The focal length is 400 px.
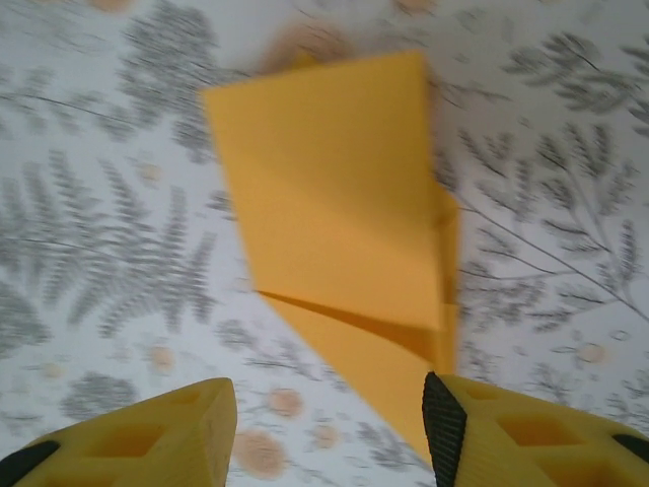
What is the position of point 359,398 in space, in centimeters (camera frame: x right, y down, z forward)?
(1.6, 7.7, 19.7)

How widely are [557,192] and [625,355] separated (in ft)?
0.252

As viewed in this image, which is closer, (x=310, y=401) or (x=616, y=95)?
(x=616, y=95)

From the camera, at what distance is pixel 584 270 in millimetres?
164

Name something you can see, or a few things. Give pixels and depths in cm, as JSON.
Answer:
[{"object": "folded paper", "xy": [345, 203], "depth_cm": 15.2}]

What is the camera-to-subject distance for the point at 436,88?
16.3cm

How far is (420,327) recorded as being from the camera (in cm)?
15.8

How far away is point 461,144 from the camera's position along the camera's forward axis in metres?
0.165

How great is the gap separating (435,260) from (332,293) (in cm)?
4.8

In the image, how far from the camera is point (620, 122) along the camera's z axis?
0.151 m

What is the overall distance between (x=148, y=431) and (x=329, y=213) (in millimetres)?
103

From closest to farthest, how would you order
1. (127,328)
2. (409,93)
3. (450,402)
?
(450,402) → (409,93) → (127,328)

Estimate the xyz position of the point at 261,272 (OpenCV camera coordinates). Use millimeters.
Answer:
(-31, 14, 188)

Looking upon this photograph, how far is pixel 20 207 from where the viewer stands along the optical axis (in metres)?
0.220

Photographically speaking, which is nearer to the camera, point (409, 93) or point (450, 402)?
point (450, 402)

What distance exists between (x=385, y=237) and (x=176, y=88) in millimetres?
123

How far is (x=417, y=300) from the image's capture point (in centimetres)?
15.5

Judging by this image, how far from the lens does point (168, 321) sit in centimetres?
21.3
